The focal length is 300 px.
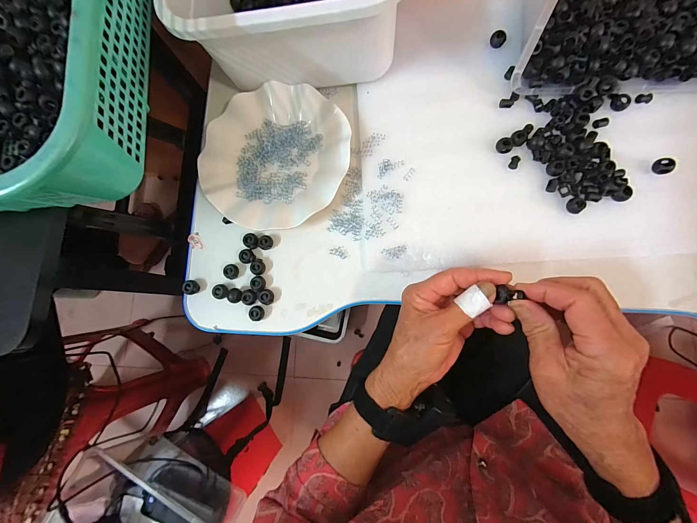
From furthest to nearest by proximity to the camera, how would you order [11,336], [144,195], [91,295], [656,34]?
1. [144,195]
2. [91,295]
3. [656,34]
4. [11,336]

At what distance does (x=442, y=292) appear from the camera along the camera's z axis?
10.81 inches

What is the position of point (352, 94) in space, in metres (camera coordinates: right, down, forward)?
(0.005, -0.218, 0.391)

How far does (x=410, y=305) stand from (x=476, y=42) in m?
0.345

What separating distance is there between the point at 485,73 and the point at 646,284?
1.004ft

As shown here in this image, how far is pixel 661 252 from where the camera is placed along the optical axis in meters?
0.327

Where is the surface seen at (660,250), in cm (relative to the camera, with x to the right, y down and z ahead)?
(34.1, -1.2, 32.7)

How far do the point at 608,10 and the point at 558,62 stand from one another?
0.087m

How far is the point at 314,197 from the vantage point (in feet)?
1.183

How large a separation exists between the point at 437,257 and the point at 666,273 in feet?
0.812

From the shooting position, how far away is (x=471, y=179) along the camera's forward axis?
35.1 centimetres

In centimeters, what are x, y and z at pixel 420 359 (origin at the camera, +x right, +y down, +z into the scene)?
(6.3, 8.6, 26.2)

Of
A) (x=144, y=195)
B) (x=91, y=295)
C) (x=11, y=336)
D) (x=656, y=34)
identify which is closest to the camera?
(x=11, y=336)

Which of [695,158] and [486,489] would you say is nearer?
[486,489]

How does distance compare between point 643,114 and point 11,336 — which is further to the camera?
point 643,114

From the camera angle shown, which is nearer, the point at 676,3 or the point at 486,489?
the point at 486,489

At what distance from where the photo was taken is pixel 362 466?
29.1 centimetres

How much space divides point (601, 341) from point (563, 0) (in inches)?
14.86

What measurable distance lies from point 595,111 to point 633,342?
0.929 ft

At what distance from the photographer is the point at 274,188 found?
0.373 metres

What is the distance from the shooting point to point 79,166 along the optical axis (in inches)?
8.05

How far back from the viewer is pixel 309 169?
1.217 feet

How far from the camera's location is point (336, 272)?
35.8 cm
